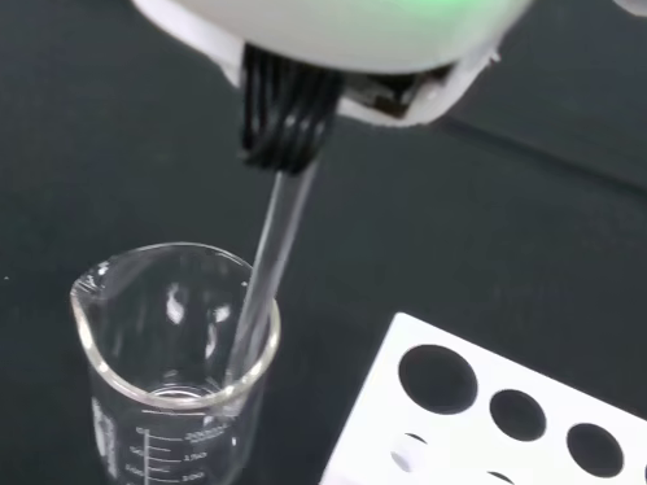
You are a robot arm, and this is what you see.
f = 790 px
From where the picture was taken, the spot at pixel [301, 362] is about 38.5 centimeters away.
Seen from the camera, the spot at pixel [318, 374] lies at a depth of 38.2 centimeters.
For the spot at pixel [49, 302] versus the spot at pixel [223, 160], the deeper object is the spot at pixel [223, 160].
The depth of the spot at pixel [357, 337] is 40.0 centimeters.
The real-world distance between the spot at pixel [554, 250] and the spot at pixel [357, 337] is approximately 13.9 centimeters.
